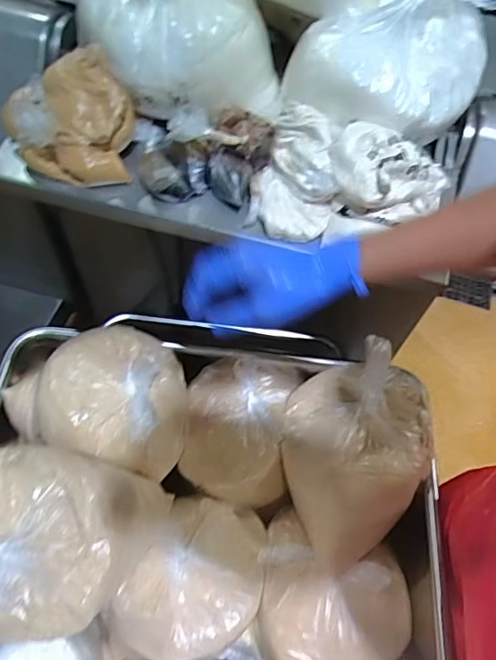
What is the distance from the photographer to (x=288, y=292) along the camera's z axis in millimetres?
464

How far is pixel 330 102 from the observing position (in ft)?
1.97

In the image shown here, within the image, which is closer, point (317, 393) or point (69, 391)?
point (69, 391)

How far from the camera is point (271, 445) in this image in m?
0.80

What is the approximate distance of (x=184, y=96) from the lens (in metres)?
0.62

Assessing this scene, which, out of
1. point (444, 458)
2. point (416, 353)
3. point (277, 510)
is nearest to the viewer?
point (277, 510)

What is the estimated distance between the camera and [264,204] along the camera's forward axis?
630 mm

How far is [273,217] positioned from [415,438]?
37.8 centimetres

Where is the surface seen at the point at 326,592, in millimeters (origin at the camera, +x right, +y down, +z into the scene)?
(112, 373, 714)

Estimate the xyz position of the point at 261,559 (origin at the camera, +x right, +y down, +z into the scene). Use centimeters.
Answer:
(2.0, 33.9, 74.2)

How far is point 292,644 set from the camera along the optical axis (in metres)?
0.70

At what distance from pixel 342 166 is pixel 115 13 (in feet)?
1.06

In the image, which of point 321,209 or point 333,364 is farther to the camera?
point 333,364

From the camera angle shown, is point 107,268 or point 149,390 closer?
point 149,390

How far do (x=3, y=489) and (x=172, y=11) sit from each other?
59.5cm

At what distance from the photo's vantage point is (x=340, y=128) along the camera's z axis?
1.981 feet

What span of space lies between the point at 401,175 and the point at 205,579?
1.981 ft

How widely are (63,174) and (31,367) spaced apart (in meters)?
0.34

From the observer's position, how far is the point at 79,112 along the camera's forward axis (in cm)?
62.3

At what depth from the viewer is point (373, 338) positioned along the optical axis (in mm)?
737

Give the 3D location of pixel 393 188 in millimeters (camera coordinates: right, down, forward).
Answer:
(169, -164, 586)

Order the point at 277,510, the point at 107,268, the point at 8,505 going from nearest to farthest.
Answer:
the point at 8,505, the point at 277,510, the point at 107,268

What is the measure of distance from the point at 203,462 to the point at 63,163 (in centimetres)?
46.9
